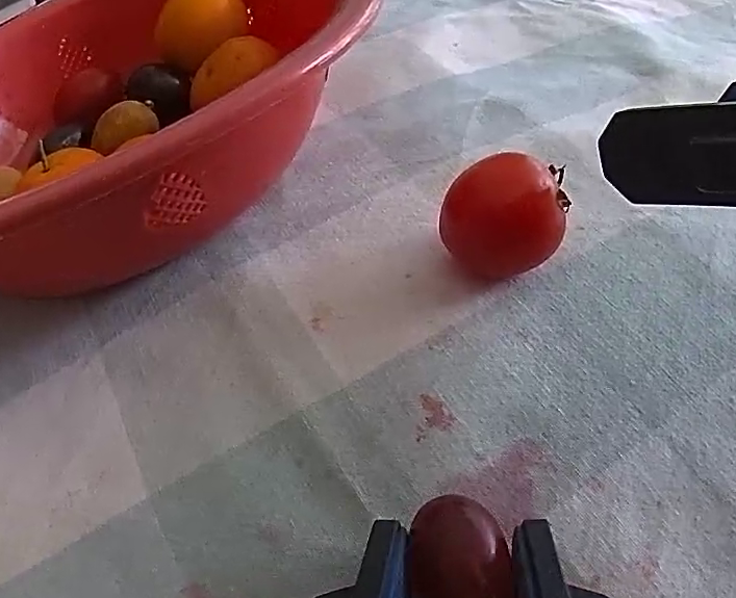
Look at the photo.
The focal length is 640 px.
Between pixel (x=384, y=93) and pixel (x=573, y=17), the one lying at greater depth is pixel (x=573, y=17).
Pixel (x=461, y=15) appears at a camera distance of 28.6 centimetres.
The depth of pixel (x=293, y=370) is 15.8 centimetres.
The camera's distance to pixel (x=171, y=4) comes out to 22.7 centimetres.
Between pixel (x=581, y=59) and pixel (x=624, y=240), the one closer to the camera is pixel (x=624, y=240).
